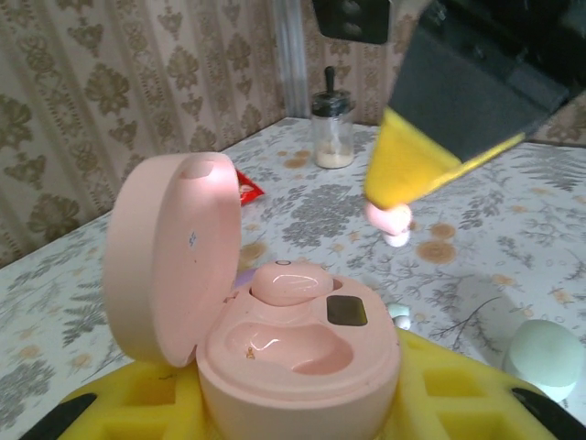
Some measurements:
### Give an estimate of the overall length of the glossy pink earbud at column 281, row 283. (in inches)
0.8

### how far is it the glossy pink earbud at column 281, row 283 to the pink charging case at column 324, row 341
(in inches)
0.8

